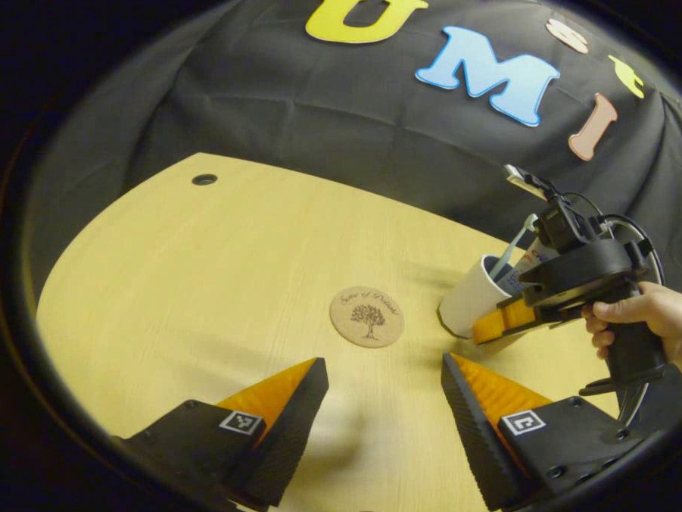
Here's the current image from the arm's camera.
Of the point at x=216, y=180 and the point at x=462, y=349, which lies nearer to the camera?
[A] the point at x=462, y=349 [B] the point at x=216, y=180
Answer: A
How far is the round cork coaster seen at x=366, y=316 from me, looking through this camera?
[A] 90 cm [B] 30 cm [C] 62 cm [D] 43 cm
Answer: B
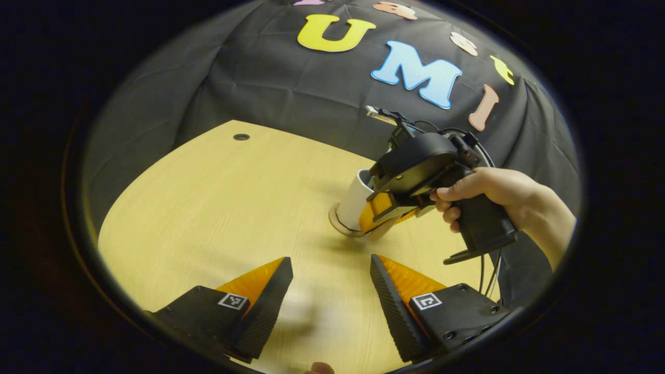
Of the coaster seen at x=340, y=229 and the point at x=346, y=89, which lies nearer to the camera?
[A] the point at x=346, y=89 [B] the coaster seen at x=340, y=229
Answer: B
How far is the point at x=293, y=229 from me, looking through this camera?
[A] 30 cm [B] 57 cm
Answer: A
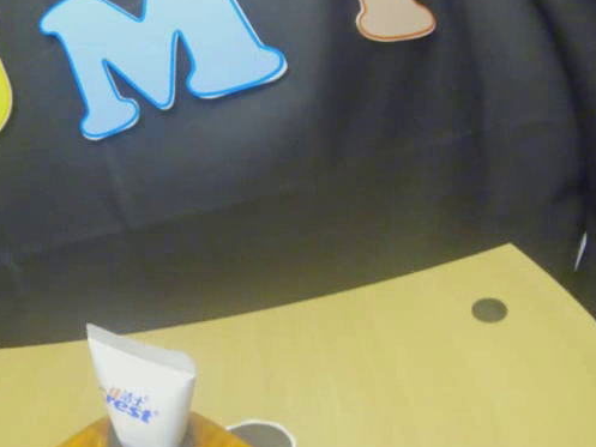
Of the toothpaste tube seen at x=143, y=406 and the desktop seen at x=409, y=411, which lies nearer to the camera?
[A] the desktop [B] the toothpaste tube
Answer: B
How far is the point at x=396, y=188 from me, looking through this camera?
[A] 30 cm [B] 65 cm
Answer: B
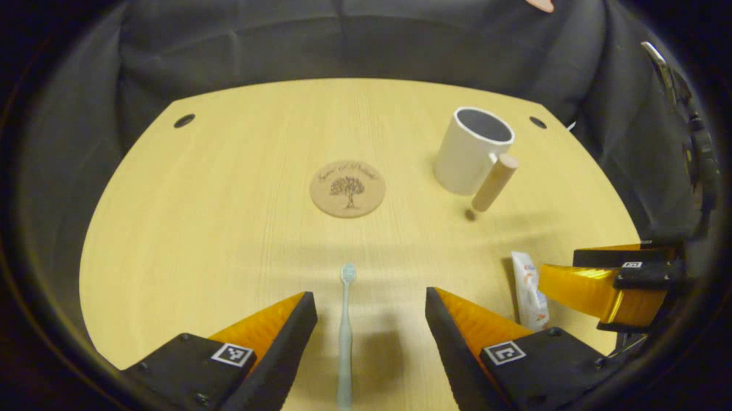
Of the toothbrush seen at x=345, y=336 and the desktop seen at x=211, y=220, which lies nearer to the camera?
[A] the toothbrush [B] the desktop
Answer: A
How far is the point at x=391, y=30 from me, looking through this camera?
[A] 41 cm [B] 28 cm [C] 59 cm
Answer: A
